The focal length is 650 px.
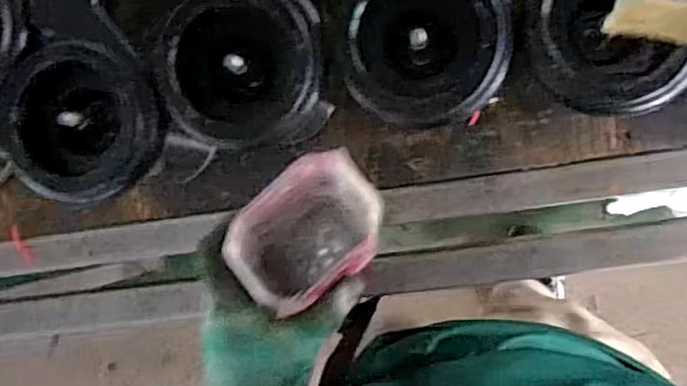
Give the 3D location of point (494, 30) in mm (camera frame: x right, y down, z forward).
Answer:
(100, -108, 427)

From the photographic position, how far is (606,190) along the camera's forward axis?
1.988 ft

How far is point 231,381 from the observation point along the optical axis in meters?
0.430

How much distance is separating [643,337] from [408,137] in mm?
940

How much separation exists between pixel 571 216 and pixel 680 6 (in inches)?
38.50

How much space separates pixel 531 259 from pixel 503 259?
0.026m

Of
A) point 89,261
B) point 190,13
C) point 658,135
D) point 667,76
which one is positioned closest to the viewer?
point 667,76

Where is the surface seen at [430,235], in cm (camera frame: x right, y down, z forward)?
(17.9, 8.6, 131.6)

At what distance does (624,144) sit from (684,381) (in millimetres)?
927

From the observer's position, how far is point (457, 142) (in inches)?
23.83

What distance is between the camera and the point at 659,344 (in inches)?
51.25

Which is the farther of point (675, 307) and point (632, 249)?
point (675, 307)

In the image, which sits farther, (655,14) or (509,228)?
(509,228)

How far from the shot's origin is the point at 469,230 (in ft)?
4.308

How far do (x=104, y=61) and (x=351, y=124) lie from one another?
236 mm

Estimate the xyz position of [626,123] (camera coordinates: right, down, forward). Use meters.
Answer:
(0.255, -0.062, 0.579)

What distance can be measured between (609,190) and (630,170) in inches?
1.03

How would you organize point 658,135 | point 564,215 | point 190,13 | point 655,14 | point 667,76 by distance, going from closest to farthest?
point 655,14
point 667,76
point 190,13
point 658,135
point 564,215

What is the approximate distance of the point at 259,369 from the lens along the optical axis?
0.433 meters

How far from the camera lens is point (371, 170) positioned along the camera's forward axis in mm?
627

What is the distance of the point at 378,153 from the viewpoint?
0.623m

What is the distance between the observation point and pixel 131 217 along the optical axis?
67.0cm

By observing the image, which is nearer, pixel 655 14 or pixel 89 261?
pixel 655 14
